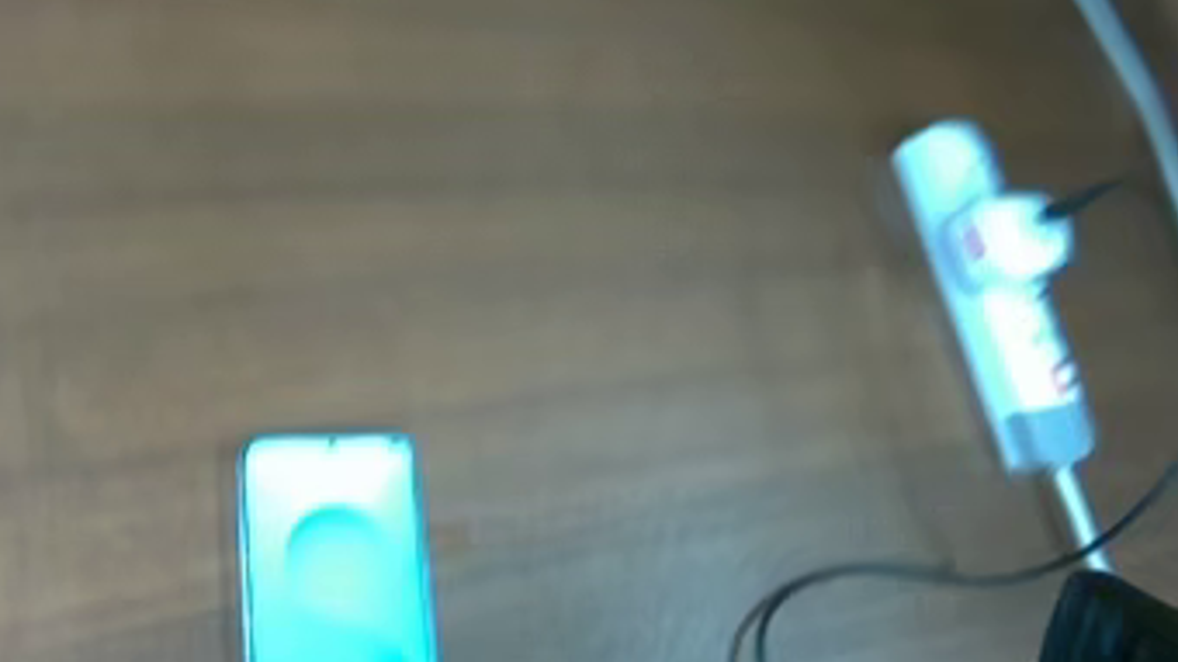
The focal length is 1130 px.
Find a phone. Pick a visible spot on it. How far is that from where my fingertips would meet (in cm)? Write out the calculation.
Where the fingertips would meet: at (503, 625), depth ~ 9.5 cm
Phone: at (341, 608), depth ~ 40.9 cm
Ahead = object depth - fingertip depth = 40.9 - 9.5 = 31.4 cm
Right of the fingertips ~ -6.2 cm
Down from the fingertips ~ 10.5 cm
Straight-line distance = sqrt(ahead**2 + right**2 + down**2) = sqrt(31.4**2 + (-6.2)**2 + 10.5**2) = 33.7 cm
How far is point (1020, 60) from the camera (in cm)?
79.0
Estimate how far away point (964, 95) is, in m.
0.74
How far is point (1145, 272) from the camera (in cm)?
76.3
